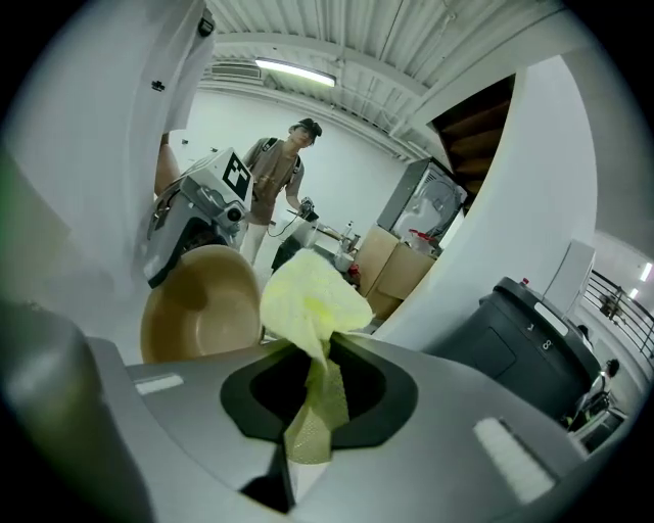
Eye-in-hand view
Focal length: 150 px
The distance from the camera to point [433, 219] is 50.6 in.
The difference in camera distance, point [321, 170] minus point [366, 264], is 75.2 in.
Taking depth into account, point [278, 352] and point [192, 290] are 3.9 in apart.
The camera is separated from point [278, 352] by 3.0 in.
Seen from the camera, point [431, 152] lies at a depth of 78.9 in.
Depth-wise, of point [458, 188] and point [192, 290], the nearer is point [192, 290].
A straight line from point [458, 188] to point [431, 152] would be 57.9 in long.
